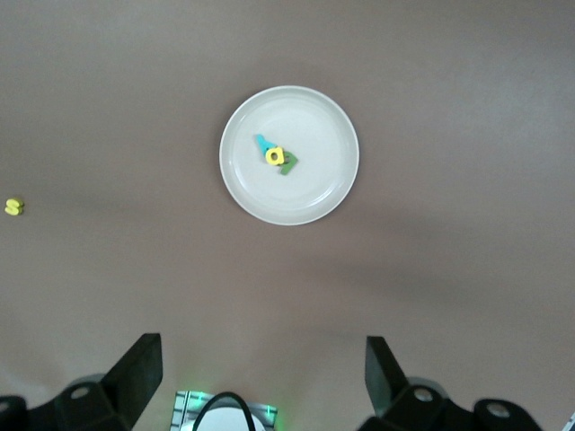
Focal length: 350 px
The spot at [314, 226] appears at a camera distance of 55.1 cm.
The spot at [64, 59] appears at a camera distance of 47.1 cm.
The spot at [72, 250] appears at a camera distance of 56.2 cm.
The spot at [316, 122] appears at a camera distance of 49.6 cm.
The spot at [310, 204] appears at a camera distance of 53.2 cm.
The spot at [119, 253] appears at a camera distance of 56.5 cm.
